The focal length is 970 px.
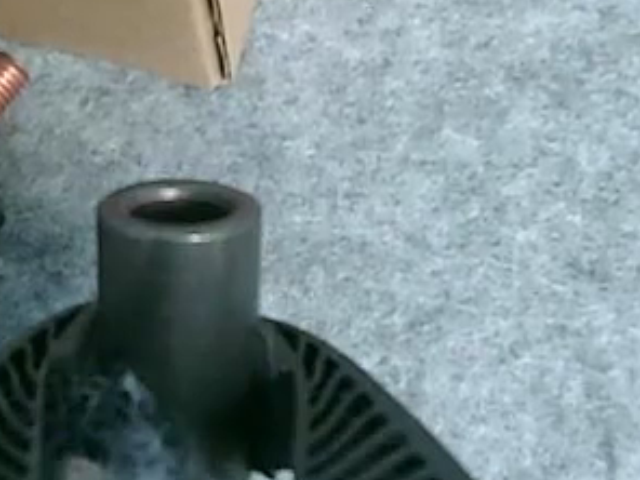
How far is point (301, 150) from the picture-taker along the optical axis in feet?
0.644

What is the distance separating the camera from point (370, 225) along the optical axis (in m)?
0.194

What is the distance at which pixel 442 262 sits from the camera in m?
0.193

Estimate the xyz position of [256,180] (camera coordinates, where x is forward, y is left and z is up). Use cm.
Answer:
(19.5, 1.3, 1.2)

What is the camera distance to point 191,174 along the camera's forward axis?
19.5 cm

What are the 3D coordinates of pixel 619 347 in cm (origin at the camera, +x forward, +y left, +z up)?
(19.2, -5.6, -2.0)

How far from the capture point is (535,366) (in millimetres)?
190

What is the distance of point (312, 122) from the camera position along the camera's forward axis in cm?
19.8

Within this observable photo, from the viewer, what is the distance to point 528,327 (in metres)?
0.191

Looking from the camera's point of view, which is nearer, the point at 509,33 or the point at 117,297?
the point at 117,297

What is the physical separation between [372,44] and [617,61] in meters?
0.049

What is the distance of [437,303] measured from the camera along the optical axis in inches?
7.54

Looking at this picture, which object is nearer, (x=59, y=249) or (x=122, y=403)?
(x=122, y=403)

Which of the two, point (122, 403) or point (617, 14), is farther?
point (617, 14)

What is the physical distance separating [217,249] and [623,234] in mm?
110

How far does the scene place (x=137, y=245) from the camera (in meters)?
0.110

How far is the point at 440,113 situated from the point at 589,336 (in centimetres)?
5.1

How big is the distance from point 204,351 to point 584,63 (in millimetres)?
121

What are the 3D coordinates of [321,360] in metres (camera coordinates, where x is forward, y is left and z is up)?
(0.117, 0.000, -0.014)

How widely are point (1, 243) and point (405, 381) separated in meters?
0.083
